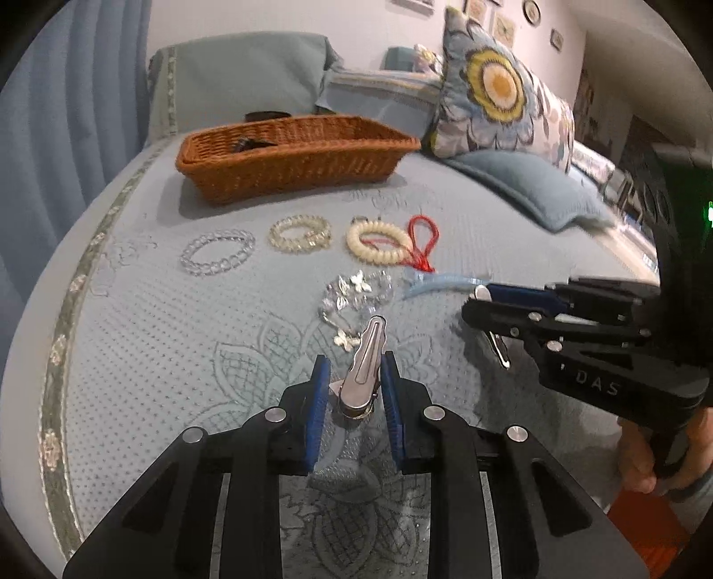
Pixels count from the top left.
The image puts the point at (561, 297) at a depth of fourteen centimetres.
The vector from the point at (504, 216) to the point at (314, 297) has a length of thirty-two centimetres.
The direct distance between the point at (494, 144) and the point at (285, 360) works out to sixty centimetres.
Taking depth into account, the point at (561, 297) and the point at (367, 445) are fourteen centimetres apart.
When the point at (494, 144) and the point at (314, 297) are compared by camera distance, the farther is the point at (494, 144).
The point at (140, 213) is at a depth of twenty-five centimetres.
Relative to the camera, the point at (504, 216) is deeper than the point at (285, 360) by twenty centimetres.
